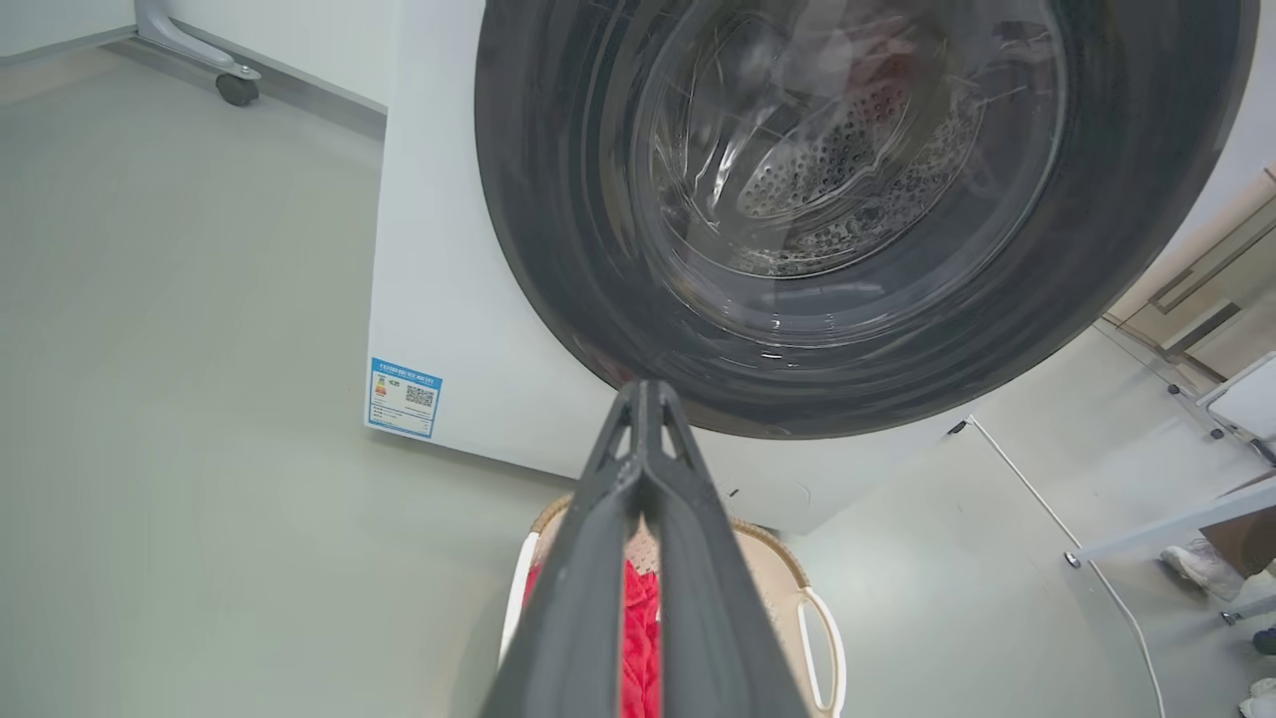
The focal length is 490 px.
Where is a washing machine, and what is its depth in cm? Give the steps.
Location: (795, 205)
Opposite edges: (375, 266), (1147, 266)
Size in the image = 1147 - 375 = 772 px
Actual size ≈ 61.3 cm
Distance = focal length · actual size / size in the image = 490 · 61.3 / 772 = 38.9 cm
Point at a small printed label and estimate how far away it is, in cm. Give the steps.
Location: (401, 390)
Opposite edges: (370, 390), (437, 407)
Size in the image = √((437 - 370)² + (407 - 390)²) = 69 px
Actual size ≈ 7.1 cm
Distance = focal length · actual size / size in the image = 490 · 7.1 / 69 = 50.4 cm
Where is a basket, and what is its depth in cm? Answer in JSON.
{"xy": [778, 571], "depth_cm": 51.6}
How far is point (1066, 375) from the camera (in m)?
1.89
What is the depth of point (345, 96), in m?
0.93
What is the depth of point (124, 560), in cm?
39.5
